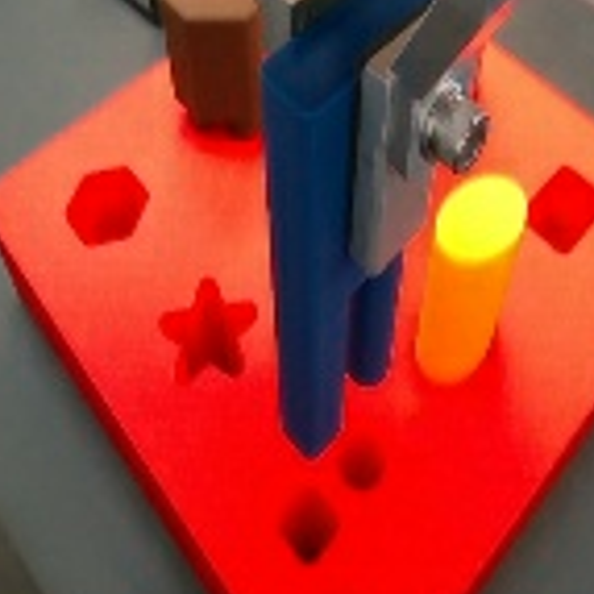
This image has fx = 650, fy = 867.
What depth would a depth sensor at the camera report for the surface at (68, 68)? A rough figure will do. Answer: Around 41 cm.
how far away is the surface at (392, 6) from the camera in this shot
A rough figure will do. Answer: The camera is 13 cm from the surface at (392, 6).
How far back is the surface at (110, 118) relative to the surface at (483, 471), as seen by the camera? A rough figure will do. Answer: I'd say 9 cm.
Depth of the surface at (10, 10) from the viewer? A rough figure will do. Answer: 44 cm or so.
Depth of the surface at (135, 317) from the viewer? A rough figure will do. Answer: Its depth is about 26 cm.
